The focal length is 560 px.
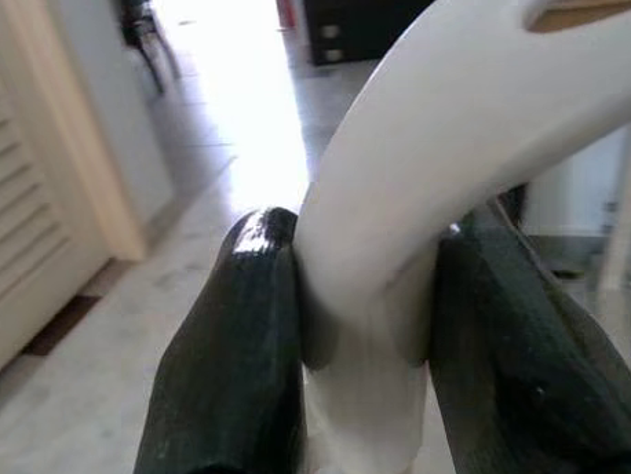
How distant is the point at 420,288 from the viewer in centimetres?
7.3

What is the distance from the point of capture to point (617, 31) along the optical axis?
90 mm

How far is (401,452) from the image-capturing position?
0.109 m

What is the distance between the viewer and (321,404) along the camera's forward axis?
0.092 metres

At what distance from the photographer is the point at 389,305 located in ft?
0.239

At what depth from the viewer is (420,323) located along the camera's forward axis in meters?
0.078

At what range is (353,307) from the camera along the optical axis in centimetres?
7.3

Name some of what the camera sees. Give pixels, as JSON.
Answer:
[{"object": "white looped grip", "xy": [477, 98]}]

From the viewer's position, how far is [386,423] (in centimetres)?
9.8
